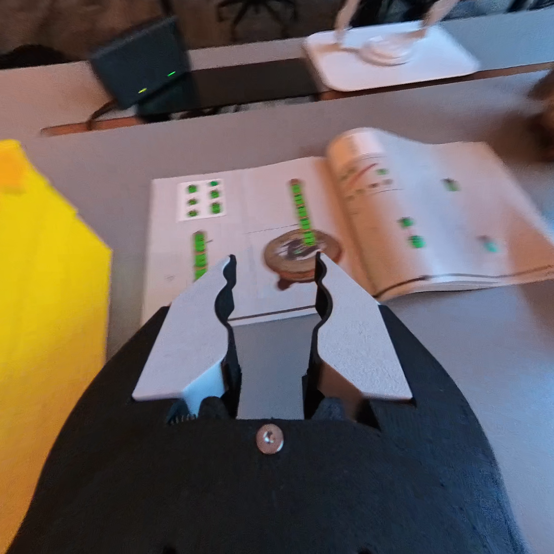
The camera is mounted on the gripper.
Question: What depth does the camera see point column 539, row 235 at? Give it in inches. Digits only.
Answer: 8.7

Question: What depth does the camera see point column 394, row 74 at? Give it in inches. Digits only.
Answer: 13.1

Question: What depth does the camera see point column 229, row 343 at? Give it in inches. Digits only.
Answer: 3.0

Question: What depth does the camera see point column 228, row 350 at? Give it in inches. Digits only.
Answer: 2.9

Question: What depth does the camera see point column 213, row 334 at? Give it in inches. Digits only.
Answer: 3.2

